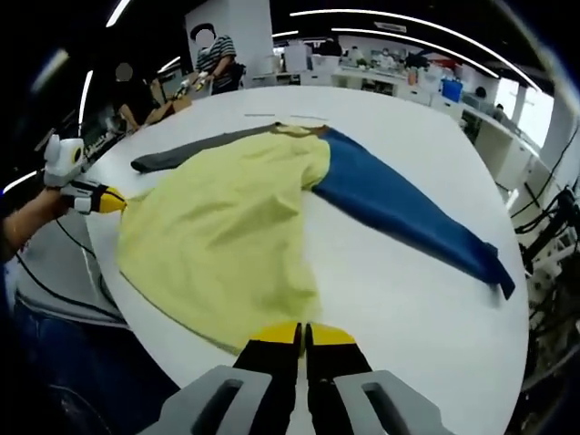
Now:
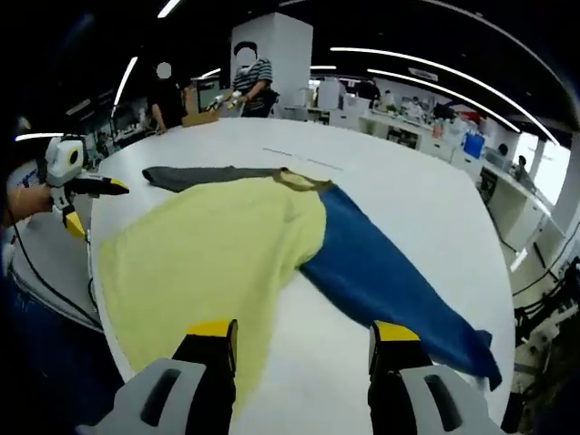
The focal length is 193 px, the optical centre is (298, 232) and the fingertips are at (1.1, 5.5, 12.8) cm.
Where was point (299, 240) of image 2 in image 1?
[309, 171]
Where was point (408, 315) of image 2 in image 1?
[419, 222]
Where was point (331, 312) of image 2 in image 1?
[351, 224]
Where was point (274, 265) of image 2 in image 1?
[289, 194]
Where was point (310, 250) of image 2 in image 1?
[321, 177]
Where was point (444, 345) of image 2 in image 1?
[457, 249]
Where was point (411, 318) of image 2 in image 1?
[422, 225]
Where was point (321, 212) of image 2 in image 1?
[325, 147]
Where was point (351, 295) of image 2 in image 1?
[366, 206]
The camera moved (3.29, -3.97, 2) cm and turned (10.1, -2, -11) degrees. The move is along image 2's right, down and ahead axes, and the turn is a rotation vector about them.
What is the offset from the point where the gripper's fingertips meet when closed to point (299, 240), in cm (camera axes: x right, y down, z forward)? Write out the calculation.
Match in image 1: (309, 171)
Lens distortion: small
Corrected for the turn = (309, 171) rotated by (-10.1, 2, 11) degrees = (323, 210)
Disparity in y = 210 − 240 = -30 px
Pixels from centre = 210 − 232 = -22 px
Depth = (focal length × move down − pixels from centre × move ahead) / disparity = (193 × (-3.97) − (-22) × 2) / (-30) = (-766.21 − (-44)) / (-30) = -722.21 / (-30) = 24.1 cm
Right of the camera = (x − centre x) × depth / focal length = (299 − 298) × 24.1 / 193 = 0.1 cm
Down from the camera = (y − centre y) × depth / focal length = (240 − 232) × 24.1 / 193 = 1.0 cm
Offset = (right, down, depth) − fingertips = (0.1, 1.0, 24.1) − (1.1, 5.5, 12.8) = (-1.0, -4.5, 11.3) cm
Would the fingertips close on that exact spot? no
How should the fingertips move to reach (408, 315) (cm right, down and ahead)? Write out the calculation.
Match in image 1: (419, 222)
Lens distortion: too large to triangulate
Estimated depth ≈ 17.0 cm
Right of the camera ≈ 11.8 cm
Down from the camera ≈ 8.9 cm
Offset = (right, down, depth) − fingertips = (11.8, 8.9, 17.0) − (1.1, 5.5, 12.8) = (10.7, 3.4, 4.2) cm
Would the fingertips close on that exact spot? no
